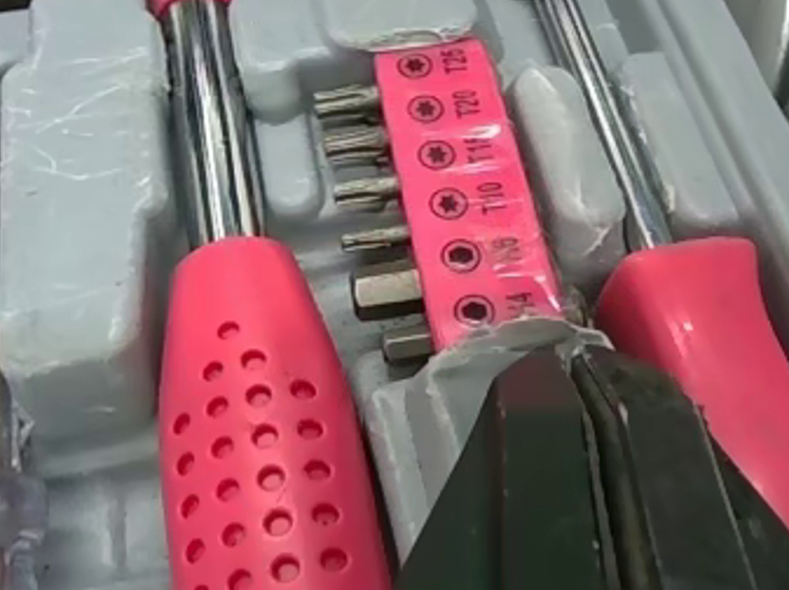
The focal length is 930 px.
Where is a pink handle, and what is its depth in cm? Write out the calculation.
Pixel: (277, 551)
Opposite edges: (171, 554), (379, 533)
Span in pixels = √((379 - 171)² + (554 - 533)²) = 209 px
Physical span ≈ 2.1 cm
Distance = focal length · physical span / span in pixels = 930 · 2.1 / 209 = 9.3 cm
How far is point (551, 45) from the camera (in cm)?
14.1
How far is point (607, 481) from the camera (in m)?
0.07
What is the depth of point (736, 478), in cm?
6.9
